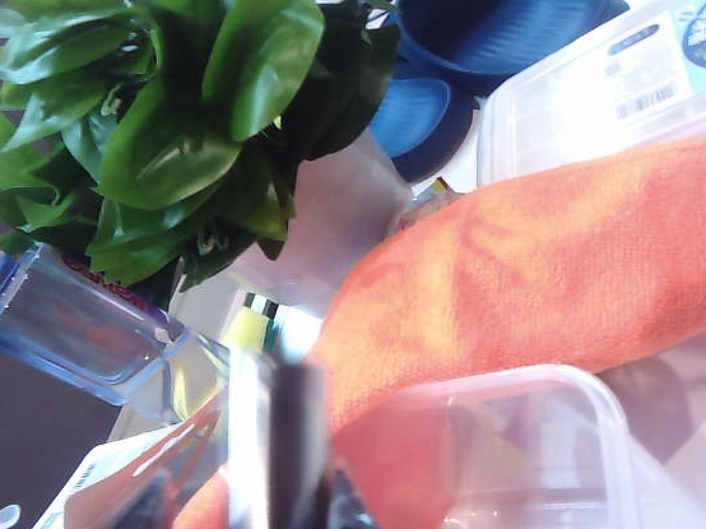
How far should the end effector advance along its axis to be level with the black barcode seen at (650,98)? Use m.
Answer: I'd say 0.223 m.
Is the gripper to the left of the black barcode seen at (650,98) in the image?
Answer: yes
